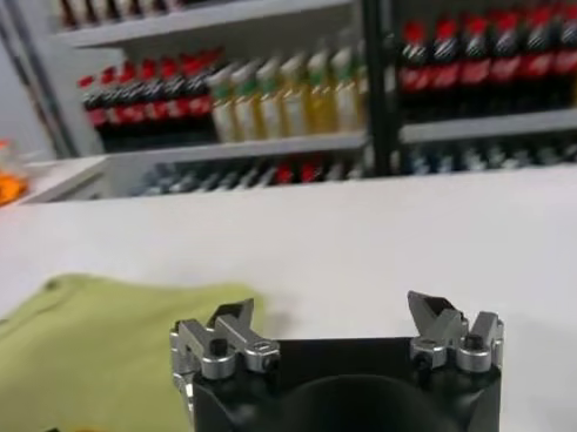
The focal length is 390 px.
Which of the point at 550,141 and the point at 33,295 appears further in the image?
the point at 550,141

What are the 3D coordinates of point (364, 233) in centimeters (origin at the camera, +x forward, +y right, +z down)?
(45.9, 9.2, 2.0)

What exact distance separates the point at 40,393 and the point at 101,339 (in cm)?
6.1

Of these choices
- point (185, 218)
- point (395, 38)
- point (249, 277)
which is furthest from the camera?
point (395, 38)

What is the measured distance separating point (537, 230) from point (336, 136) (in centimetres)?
71.3

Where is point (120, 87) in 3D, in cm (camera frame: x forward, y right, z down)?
(120.1, -49.3, -38.0)

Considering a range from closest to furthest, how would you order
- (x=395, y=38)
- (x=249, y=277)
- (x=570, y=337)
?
1. (x=570, y=337)
2. (x=249, y=277)
3. (x=395, y=38)

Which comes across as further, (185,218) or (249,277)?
(185,218)

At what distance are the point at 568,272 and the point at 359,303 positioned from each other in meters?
0.194

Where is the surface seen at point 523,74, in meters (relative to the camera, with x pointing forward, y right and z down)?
(0.893, 0.568, -0.343)

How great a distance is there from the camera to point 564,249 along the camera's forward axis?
361 millimetres

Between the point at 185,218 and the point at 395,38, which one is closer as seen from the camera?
the point at 185,218

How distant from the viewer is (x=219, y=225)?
54.7 centimetres

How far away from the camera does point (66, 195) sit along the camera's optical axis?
0.919 m

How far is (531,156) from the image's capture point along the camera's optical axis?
105.4 centimetres

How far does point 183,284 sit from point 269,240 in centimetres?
11.4

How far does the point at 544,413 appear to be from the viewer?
0.754 ft

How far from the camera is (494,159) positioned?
104.9 centimetres

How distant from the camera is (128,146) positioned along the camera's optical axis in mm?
1277

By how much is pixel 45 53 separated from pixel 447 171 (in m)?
1.831

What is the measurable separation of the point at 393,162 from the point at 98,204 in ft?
2.176

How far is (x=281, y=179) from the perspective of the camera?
1.186 meters

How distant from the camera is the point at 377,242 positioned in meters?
0.436
